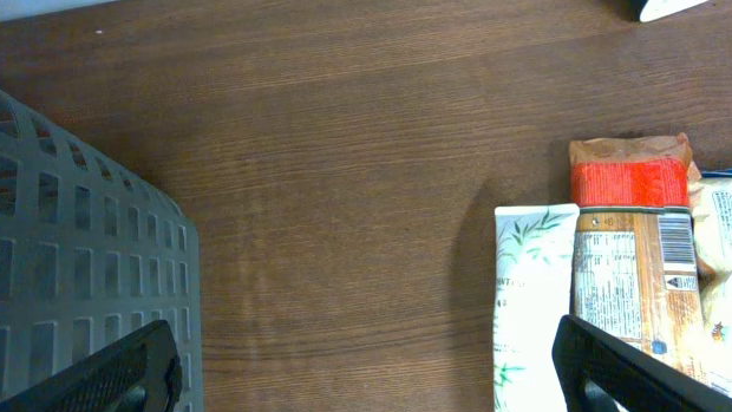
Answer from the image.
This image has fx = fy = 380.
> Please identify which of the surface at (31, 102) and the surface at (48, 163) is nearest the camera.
surface at (48, 163)
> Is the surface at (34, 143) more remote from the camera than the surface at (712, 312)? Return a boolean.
false
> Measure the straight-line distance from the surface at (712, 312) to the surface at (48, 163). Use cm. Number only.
44.4
